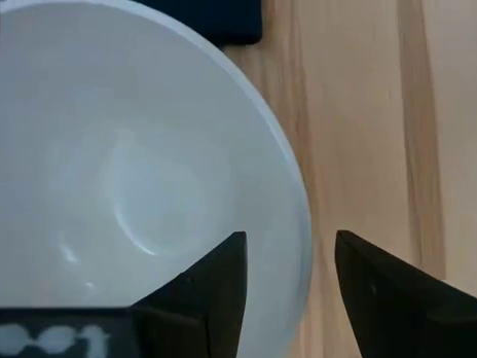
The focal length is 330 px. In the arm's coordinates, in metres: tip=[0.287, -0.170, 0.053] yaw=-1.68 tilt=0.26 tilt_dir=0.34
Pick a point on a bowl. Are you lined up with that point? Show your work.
Bowl: pixel (114, 157)
Spot straight below the gripper: (295, 247)
Gap right in the image ≈ -0.087 m
Gap up in the image ≈ 0.029 m
Image right, in the arm's axes = (cos(yaw), sin(yaw)) = (cos(-1.68), sin(-1.68)) = (-0.109, -0.994)
Image up, in the arm's axes = (-sin(yaw), cos(yaw)) = (0.994, -0.109)
Move = gap right · image right + gap up · image up = -0.087 · (-0.109, -0.994) + 0.029 · (0.994, -0.109) = (0.038, 0.083) m
Target = tip + move = (0.287, -0.170) + (0.038, 0.083) = (0.325, -0.087) m
Distance to move = √(0.038² + 0.083²) = 0.091 m
Lined up (within 0.02 m)? 0.091 ≥ 0.02, so no
